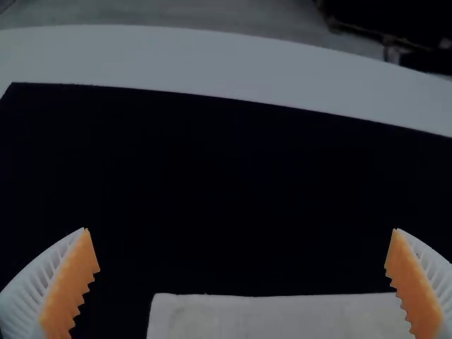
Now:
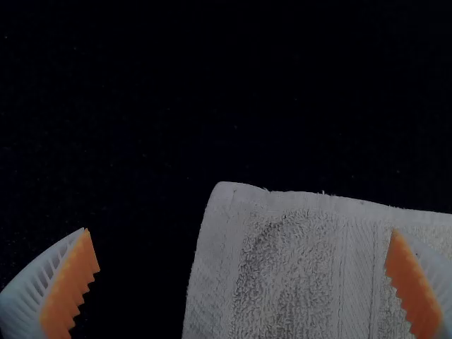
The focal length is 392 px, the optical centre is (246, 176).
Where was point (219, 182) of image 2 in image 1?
[154, 294]
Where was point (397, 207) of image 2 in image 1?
[251, 297]
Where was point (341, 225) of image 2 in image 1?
[216, 308]
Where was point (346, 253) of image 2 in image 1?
[220, 320]
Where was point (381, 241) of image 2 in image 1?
[240, 314]
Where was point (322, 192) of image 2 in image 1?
[205, 293]
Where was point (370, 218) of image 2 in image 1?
[233, 304]
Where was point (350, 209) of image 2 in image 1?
[221, 300]
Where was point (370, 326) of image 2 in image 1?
out of view
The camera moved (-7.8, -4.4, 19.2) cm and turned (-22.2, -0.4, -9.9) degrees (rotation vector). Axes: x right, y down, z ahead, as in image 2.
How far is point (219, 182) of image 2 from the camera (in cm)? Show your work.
In image 1: (154, 294)
Lens distortion: too large to triangulate
Estimated depth ≈ 16.3 cm
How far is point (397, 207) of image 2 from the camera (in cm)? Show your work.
In image 1: (251, 297)
Lens distortion: too large to triangulate
Estimated depth ≈ 18.6 cm
